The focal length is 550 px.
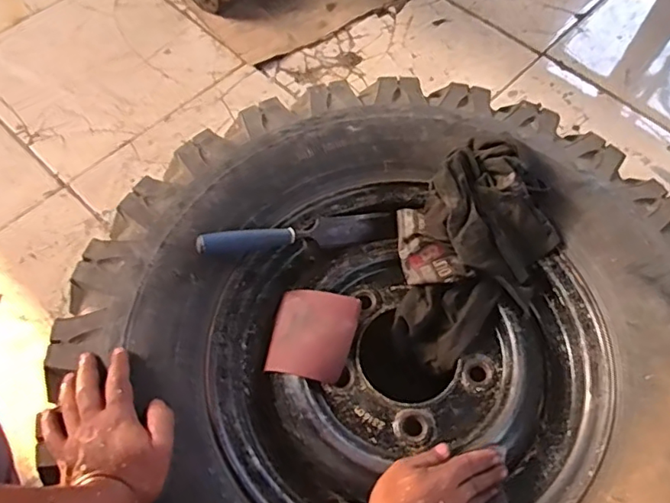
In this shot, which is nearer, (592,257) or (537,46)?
(592,257)

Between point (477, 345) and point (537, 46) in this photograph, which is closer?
point (477, 345)

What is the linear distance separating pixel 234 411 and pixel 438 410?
22.2 cm

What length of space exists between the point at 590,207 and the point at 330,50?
0.647 metres

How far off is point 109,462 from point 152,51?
2.772ft

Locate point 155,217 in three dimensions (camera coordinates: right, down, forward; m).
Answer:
(-0.213, -0.040, 0.673)

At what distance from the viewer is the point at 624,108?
1001 millimetres

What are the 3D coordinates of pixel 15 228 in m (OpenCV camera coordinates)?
(-0.509, -0.037, 0.915)

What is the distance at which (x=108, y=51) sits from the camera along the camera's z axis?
109.7cm

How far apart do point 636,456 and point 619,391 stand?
0.072 meters

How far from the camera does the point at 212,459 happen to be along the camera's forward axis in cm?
55.6

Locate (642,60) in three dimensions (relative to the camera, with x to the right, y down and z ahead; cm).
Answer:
(60.1, -37.3, 105.0)

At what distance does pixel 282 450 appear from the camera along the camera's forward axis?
61.3cm

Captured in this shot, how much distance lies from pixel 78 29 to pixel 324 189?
29.33 inches

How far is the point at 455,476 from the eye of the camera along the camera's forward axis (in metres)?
0.523

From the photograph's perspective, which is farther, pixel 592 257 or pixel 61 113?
pixel 61 113

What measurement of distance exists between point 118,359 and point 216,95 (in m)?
0.617

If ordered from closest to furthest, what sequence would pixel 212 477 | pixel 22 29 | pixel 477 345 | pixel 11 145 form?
pixel 212 477 → pixel 477 345 → pixel 11 145 → pixel 22 29

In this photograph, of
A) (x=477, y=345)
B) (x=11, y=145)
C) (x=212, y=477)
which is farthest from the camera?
(x=11, y=145)

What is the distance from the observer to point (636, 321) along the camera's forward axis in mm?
595

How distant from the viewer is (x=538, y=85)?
3.377ft

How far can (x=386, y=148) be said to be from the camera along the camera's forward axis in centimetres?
71.0

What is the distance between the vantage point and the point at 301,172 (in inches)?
27.56
